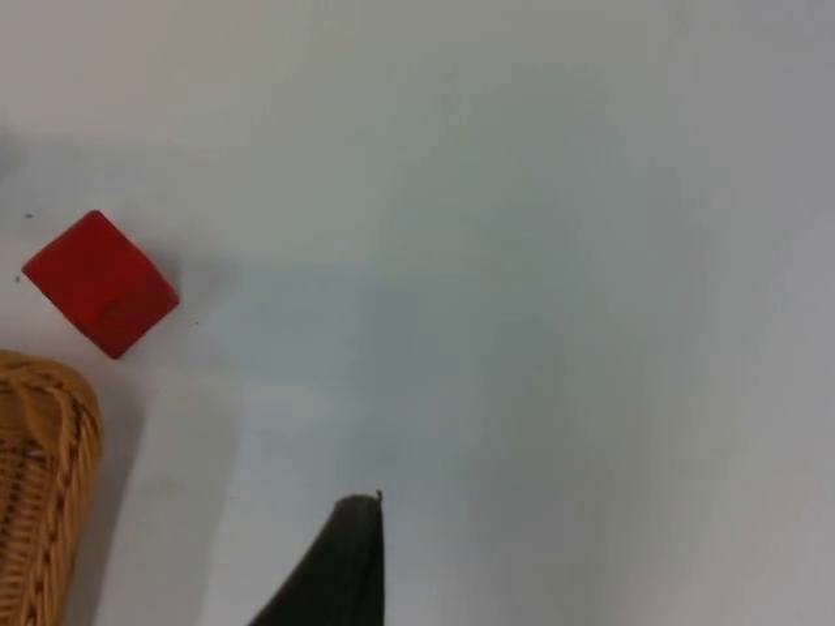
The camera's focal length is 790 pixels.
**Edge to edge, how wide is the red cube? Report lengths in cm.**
6.6 centimetres

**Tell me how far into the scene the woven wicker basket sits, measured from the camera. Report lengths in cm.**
39.7 centimetres

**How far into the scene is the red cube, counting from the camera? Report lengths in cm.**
40.6 centimetres

